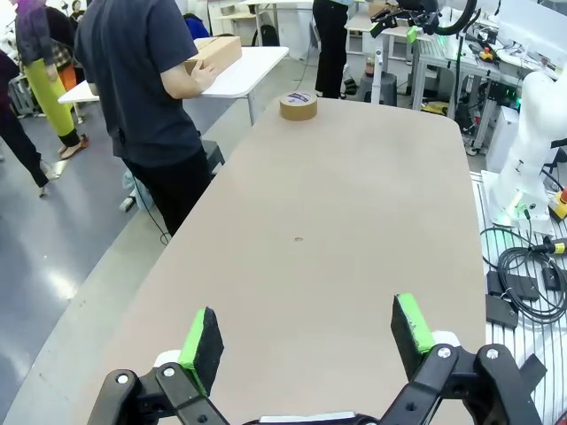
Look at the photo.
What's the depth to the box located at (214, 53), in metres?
1.198
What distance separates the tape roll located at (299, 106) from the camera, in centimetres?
86.2
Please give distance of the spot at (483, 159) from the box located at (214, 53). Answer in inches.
81.8
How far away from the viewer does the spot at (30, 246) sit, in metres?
1.823
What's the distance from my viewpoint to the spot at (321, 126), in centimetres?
86.2
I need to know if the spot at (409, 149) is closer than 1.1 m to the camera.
Yes.
